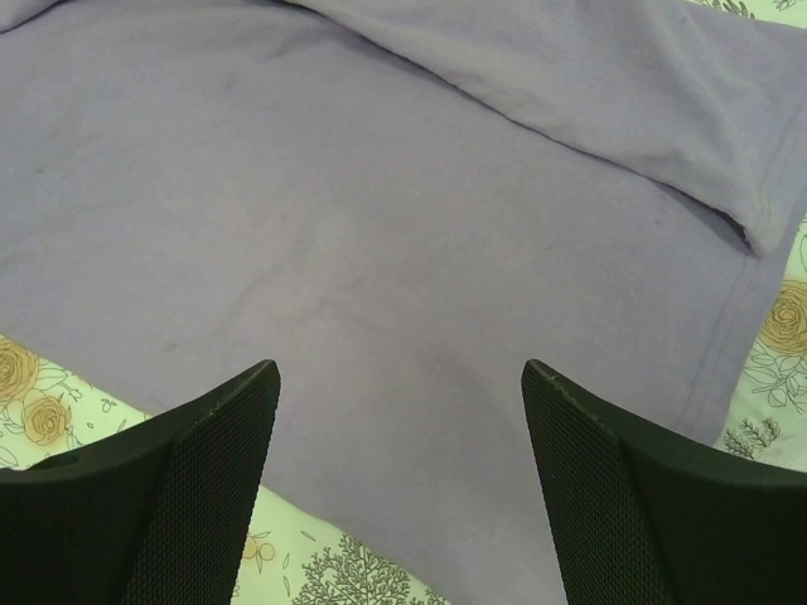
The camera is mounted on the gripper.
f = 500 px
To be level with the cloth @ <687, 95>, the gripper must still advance 174 millimeters.
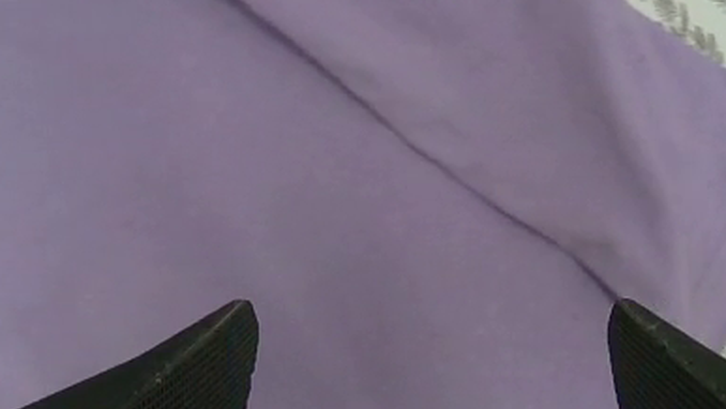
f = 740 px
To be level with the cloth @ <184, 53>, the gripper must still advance 149 millimeters.
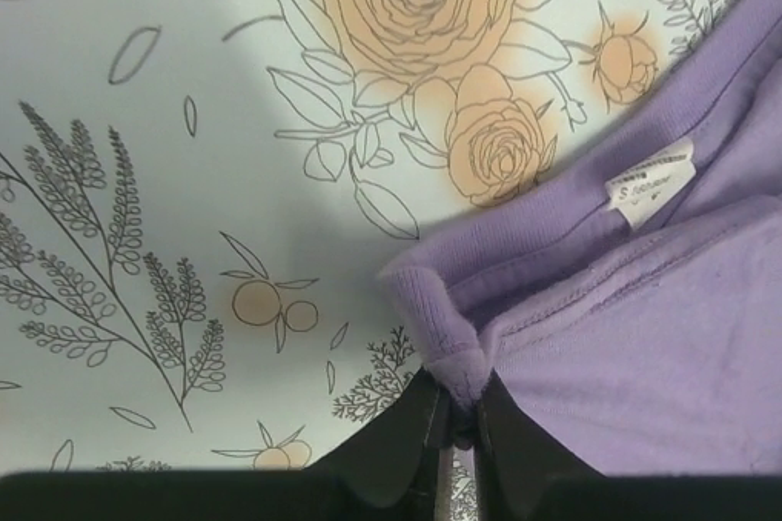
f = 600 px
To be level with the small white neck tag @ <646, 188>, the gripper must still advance 47 millimeters.
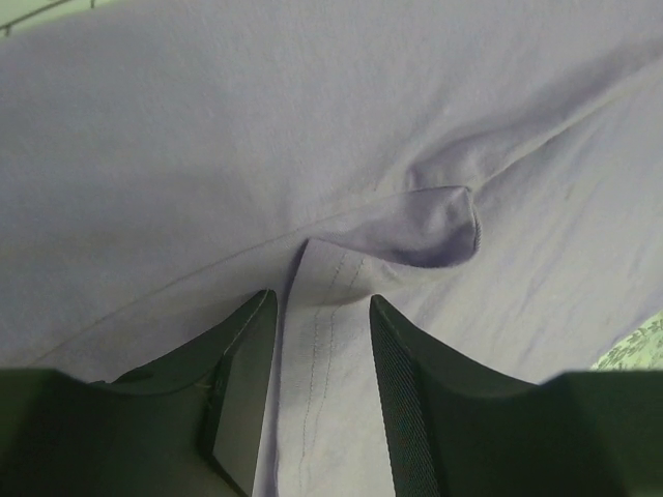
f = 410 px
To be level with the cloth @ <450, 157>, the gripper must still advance 48 millimeters.
